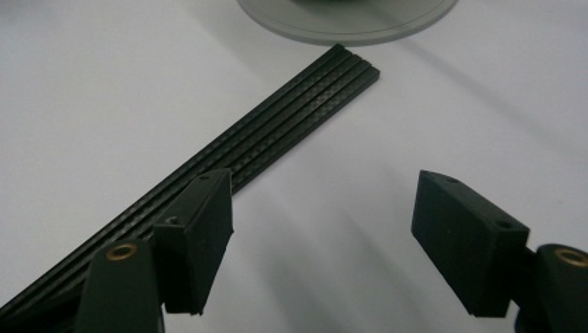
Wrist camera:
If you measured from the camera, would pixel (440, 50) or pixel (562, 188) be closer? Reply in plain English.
It's pixel (562, 188).
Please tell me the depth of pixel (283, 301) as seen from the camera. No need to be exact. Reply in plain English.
Close to 118mm.
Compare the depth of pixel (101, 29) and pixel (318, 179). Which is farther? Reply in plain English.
Probably pixel (101, 29).
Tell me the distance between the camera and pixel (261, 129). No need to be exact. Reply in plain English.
150mm or so.
